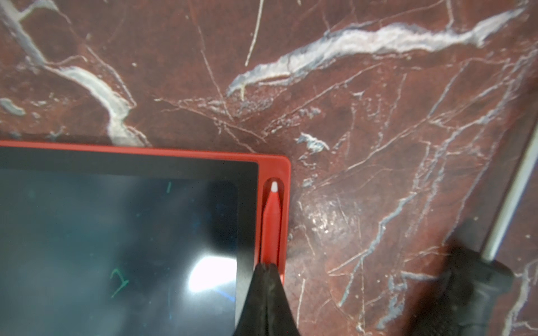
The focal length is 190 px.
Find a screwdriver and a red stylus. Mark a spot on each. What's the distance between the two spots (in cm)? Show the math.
Screwdriver: at (480, 275), depth ≈ 9.1 cm
Red stylus: at (271, 220), depth ≈ 8.9 cm
Gap in the image plane ≈ 10.4 cm
Depth gap = 9.1 − 8.9 = 0.2 cm
Distance = √(gap in the image plane² + depth gap²) = √(10.4² + 0.2²) = 10.4 cm
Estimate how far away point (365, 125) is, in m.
0.090
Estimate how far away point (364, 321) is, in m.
0.114
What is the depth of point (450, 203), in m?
0.100
